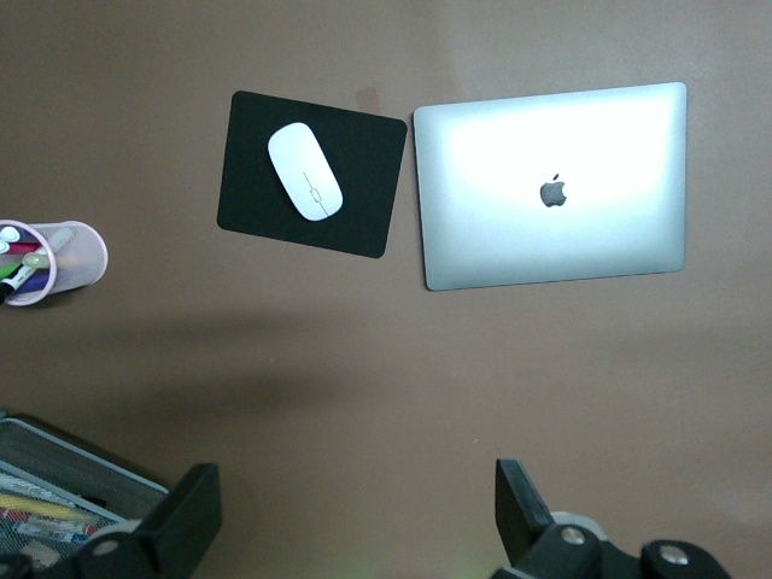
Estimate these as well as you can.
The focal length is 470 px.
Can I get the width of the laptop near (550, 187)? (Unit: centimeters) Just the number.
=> 21.0
